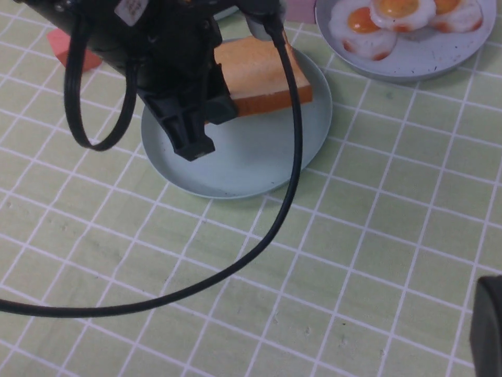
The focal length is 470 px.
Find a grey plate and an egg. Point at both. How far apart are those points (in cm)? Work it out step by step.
Grey plate: at (247, 168), depth ≈ 46.0 cm
Egg: at (402, 16), depth ≈ 50.4 cm
Offset across the image ≈ 22.8 cm
Depth offset = 50.4 − 46.0 = 4.4 cm
Total distance = √(offset across the image² + depth offset²) = √(22.8² + 4.4²) = 23.2 cm
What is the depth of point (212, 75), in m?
0.350
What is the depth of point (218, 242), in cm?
43.1
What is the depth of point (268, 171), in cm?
45.6
